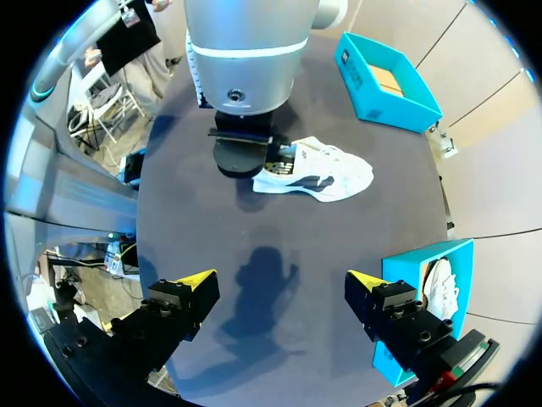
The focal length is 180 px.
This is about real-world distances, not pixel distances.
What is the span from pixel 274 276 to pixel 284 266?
3.1 cm

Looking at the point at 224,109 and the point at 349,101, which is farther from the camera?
the point at 349,101

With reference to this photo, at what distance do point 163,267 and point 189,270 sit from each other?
0.256ft

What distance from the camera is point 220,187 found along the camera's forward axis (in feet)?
1.299

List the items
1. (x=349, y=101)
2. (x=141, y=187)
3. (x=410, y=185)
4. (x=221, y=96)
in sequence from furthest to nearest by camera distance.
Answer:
(x=349, y=101) > (x=410, y=185) > (x=141, y=187) > (x=221, y=96)

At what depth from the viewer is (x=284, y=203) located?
15.81 inches

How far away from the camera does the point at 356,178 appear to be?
0.362 meters

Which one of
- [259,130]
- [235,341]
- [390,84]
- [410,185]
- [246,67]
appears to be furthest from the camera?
[390,84]

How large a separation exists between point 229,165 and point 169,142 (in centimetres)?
35.2

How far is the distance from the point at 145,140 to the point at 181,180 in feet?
4.310

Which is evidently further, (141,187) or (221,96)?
(141,187)

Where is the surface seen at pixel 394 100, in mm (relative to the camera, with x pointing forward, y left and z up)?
(346, -301, 292)

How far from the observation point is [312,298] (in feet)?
1.215

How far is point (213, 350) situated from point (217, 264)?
0.803ft

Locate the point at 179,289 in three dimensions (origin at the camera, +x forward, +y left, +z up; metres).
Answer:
(0.070, 0.050, -0.040)

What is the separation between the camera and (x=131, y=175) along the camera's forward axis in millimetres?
765

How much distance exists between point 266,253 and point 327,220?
0.517 ft

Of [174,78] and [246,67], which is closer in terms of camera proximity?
[246,67]

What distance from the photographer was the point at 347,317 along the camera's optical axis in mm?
367

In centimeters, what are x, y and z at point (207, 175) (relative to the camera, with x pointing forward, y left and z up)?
(39.8, 18.3, 8.1)

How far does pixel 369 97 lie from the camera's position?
37.7cm

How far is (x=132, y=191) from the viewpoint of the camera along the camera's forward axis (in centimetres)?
65.0

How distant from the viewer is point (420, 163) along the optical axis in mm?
460
